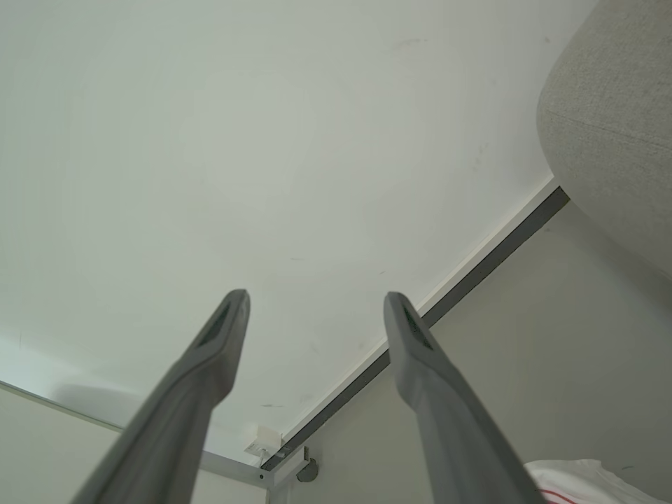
From the camera's viewpoint, the farther of the point at column 377, row 348 and the point at column 290, row 144 is the point at column 377, row 348.
The range offset of the point at column 535, row 202 beyond the point at column 245, row 78 is 11.4cm.
Of the point at column 27, row 158 and the point at column 591, row 447, the one nearer the lens is the point at column 591, row 447.
The picture puts the point at column 43, row 171 at a depth of 61.4cm.
Measured point to point, the point at column 27, row 158 and the point at column 245, row 78 are 43.4cm apart.
